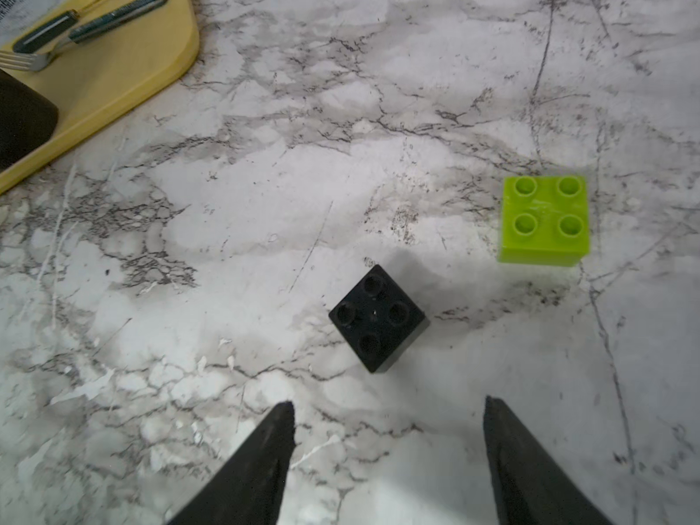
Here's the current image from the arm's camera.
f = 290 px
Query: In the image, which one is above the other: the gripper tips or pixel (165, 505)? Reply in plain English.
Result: The gripper tips appear above pixel (165, 505) in the image.
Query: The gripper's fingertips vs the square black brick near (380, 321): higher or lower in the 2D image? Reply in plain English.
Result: The gripper's fingertips are lower in the 2D image.
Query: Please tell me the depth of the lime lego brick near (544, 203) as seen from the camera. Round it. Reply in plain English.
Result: Looks like 5 in.
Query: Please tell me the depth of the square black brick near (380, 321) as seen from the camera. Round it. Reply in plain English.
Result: Looks like 5 in.
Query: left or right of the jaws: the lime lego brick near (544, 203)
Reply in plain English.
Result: For the lime lego brick near (544, 203), it's right.
